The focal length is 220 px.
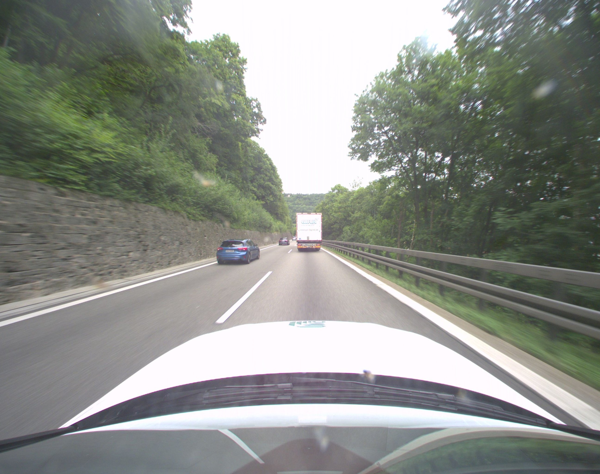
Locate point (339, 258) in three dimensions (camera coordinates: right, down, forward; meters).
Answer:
(2.47, 1.61, 15.91)

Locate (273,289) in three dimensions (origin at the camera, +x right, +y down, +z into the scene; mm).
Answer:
(-905, 1585, 6689)

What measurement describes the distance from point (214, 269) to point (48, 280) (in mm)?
5867

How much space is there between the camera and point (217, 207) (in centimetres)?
1841

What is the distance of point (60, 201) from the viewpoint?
6.67m

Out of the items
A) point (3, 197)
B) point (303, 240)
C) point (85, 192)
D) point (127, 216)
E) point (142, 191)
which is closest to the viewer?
point (3, 197)

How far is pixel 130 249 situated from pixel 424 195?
17477 mm

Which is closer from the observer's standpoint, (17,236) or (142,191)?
(17,236)

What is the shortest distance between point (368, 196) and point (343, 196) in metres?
12.1

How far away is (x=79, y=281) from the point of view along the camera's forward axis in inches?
258

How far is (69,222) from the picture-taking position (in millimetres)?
6767

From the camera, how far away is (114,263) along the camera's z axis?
26.0 ft

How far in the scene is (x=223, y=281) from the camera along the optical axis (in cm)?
796

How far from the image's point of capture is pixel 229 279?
8.17m

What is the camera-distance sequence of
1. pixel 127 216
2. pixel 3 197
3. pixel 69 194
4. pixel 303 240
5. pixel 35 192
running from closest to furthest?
pixel 3 197, pixel 35 192, pixel 69 194, pixel 127 216, pixel 303 240

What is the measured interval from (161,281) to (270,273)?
399 cm

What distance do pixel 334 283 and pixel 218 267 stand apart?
266 inches

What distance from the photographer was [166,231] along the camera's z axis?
37.1 ft

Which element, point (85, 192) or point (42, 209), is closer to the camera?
point (42, 209)

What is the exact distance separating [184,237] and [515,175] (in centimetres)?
1739

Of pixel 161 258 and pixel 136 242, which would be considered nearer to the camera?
pixel 136 242

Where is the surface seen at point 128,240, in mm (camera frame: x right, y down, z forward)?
(-6940, 176, 8843)

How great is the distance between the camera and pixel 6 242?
17.1ft
